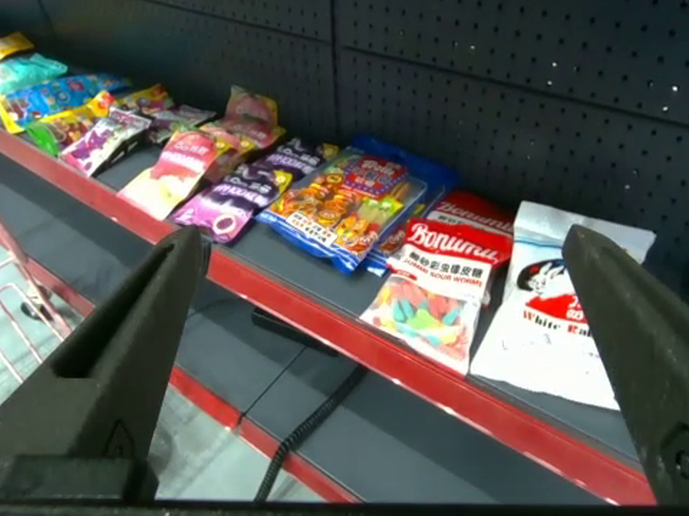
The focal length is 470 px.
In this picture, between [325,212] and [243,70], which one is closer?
[325,212]

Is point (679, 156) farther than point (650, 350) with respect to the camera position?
Yes

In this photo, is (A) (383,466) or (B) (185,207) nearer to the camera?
(B) (185,207)

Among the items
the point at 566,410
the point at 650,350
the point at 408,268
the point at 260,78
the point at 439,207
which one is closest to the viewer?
the point at 650,350

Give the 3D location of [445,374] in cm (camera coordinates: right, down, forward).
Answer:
(10.5, 12.1, 48.9)

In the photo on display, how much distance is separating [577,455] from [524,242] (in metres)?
0.228

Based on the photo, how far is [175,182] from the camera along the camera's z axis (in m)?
0.712

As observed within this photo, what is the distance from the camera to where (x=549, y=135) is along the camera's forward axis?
59.4 cm

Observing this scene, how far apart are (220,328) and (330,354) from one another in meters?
0.257

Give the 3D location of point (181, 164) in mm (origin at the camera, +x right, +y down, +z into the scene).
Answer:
(-249, -144, 730)

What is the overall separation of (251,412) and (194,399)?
153mm

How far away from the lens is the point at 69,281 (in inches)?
45.24

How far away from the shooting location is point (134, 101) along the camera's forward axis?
94.0 centimetres

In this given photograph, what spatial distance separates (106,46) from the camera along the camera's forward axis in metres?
1.043

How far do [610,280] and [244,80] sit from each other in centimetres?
85.1

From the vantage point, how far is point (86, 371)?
0.271 ft

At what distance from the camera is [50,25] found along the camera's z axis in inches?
44.44

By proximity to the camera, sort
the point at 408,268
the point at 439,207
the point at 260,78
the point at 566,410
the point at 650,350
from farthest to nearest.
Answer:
1. the point at 260,78
2. the point at 439,207
3. the point at 408,268
4. the point at 566,410
5. the point at 650,350

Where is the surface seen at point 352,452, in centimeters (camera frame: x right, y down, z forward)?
(1.6, 35.0, 85.1)

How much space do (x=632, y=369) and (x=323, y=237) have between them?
1.652 feet

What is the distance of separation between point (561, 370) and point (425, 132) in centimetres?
38.6

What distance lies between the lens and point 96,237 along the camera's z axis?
1.248 m

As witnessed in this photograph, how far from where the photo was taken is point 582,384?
0.457 m
